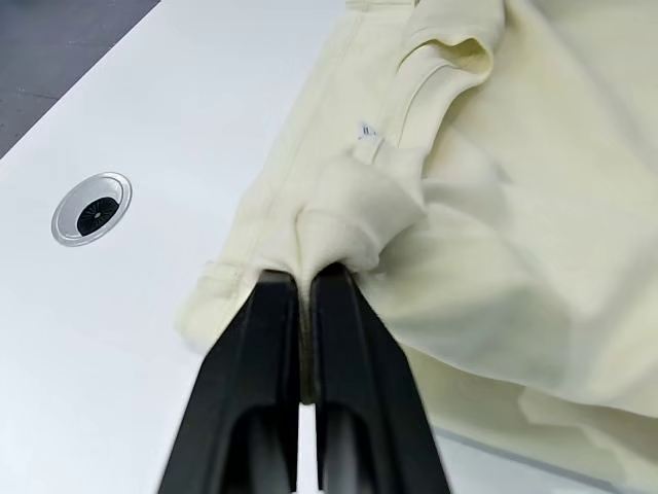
In this picture, how far from the camera is the spot at pixel (33, 474)?
Answer: 6.2 inches
Looking at this photo, what's the depth of the spot at pixel (34, 334)?
Answer: 7.6 inches
Identify the one closer to the camera: the spot at pixel (156, 198) or the spot at pixel (344, 223).
Answer: the spot at pixel (344, 223)
